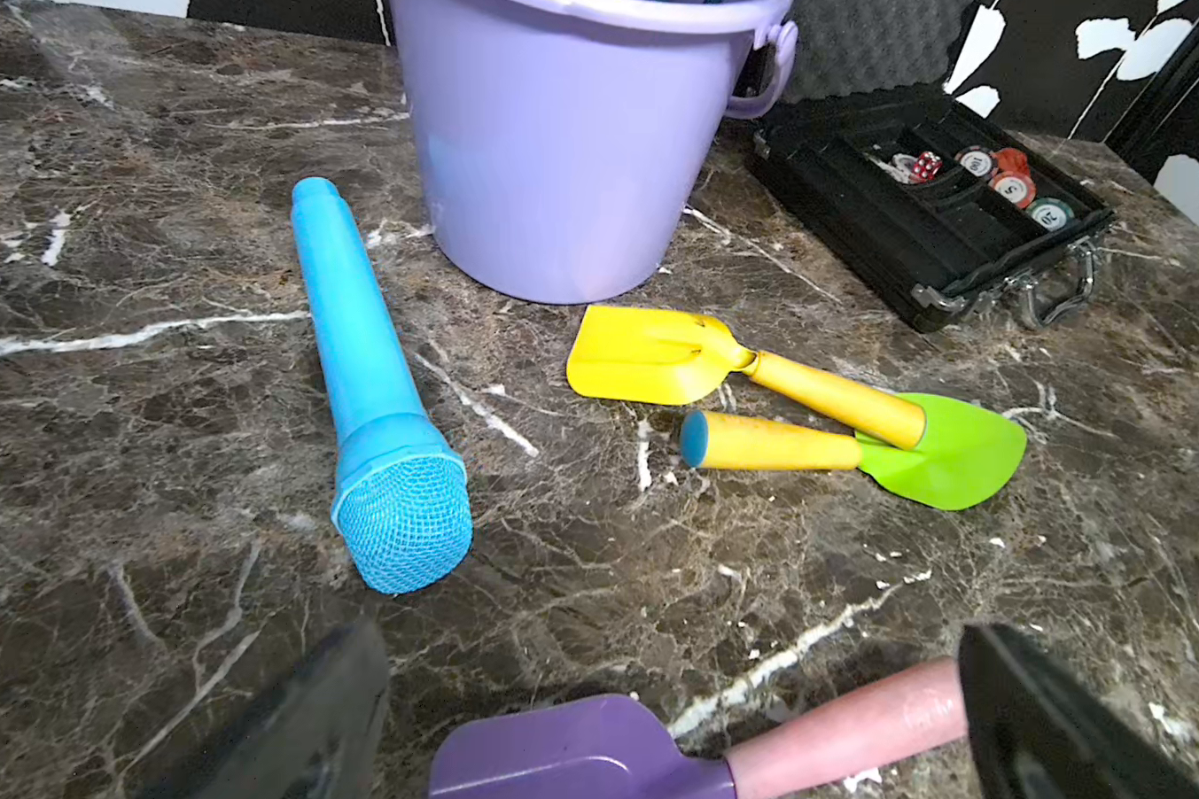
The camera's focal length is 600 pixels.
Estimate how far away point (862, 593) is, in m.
0.281
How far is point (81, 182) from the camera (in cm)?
33.3
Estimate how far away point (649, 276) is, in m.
0.382
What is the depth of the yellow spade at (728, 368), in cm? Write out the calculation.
Actual span ≈ 18.9 cm
Endpoints: (574, 343), (908, 399)
Apparent span = √((908 - 574)² + (399 - 343)²) = 339 px
Depth = focal length · actual span / apparent span = 600 · 18.9 / 339 = 33.5 cm
